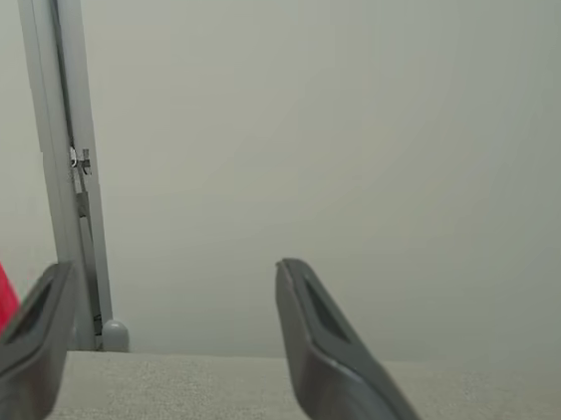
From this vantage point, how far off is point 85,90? About 0.593 m.
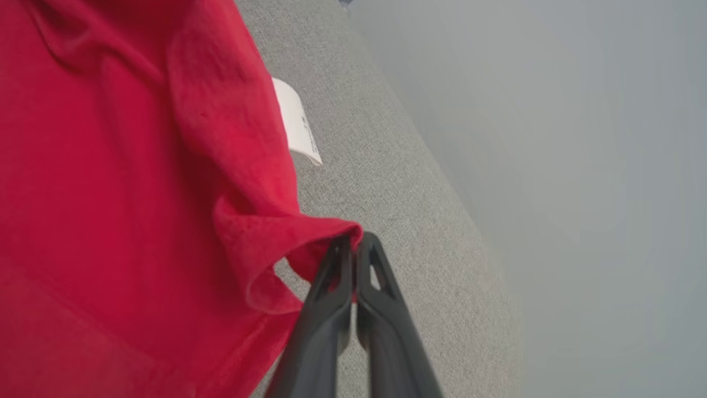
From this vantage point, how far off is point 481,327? About 0.304 m.
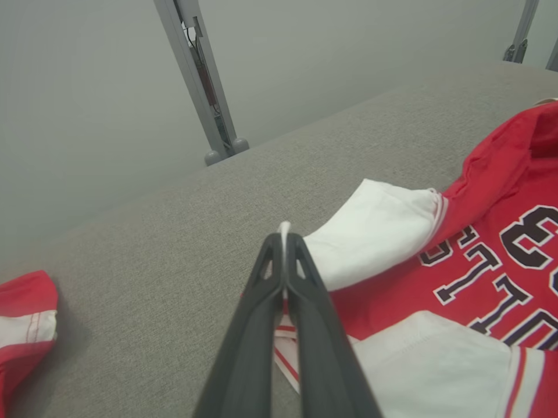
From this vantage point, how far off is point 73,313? About 0.259 m.
